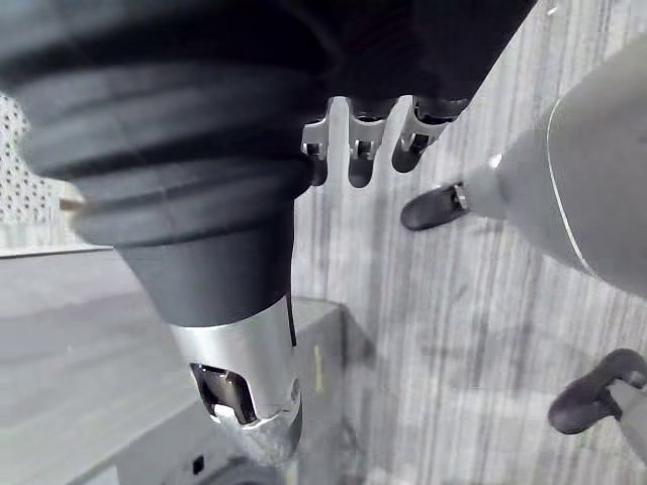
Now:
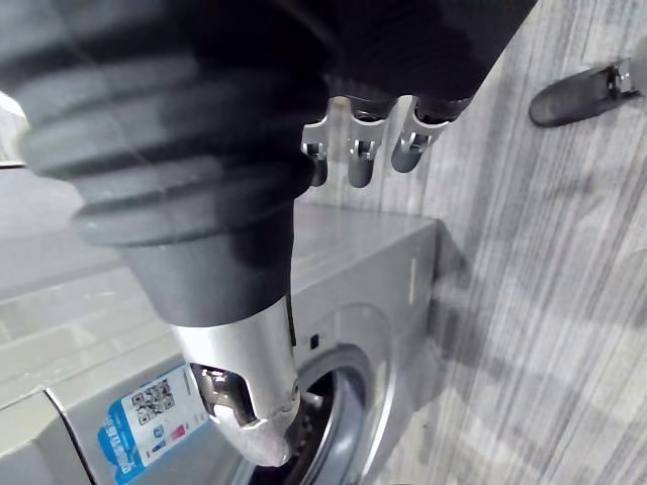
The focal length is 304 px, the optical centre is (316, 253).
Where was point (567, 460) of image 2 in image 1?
out of view
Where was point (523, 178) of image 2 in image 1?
[404, 269]
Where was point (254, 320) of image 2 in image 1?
on the gripper
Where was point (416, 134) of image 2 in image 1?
on the gripper
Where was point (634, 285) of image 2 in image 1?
[503, 358]
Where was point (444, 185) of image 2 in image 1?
[344, 274]
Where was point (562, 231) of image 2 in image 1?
[441, 314]
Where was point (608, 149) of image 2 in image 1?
[462, 247]
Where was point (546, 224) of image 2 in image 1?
[428, 308]
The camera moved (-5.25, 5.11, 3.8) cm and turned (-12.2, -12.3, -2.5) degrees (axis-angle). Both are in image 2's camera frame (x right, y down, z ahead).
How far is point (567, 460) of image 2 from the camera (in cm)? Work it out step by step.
Match in image 1: out of view, so can't triangulate
Depth ≈ 65.8 cm
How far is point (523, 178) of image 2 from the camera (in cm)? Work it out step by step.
Match in image 1: (404, 269)
Lens distortion: small
With the camera's turn undone = (404, 269) rotated by (12.2, 12.3, 2.5) degrees = (483, 208)
Parallax in x = 483 - 523 = -40 px
Pixels from centre = 483 - 316 = 167 px
Depth = (focal length * move right - pixels from centre * move ahead) / parallax = (304 * (-5.25) - 167 * 3.8) / (-40) = (-1596 - 634.6) / (-40) = -2230.6 / (-40) = 55.8 cm
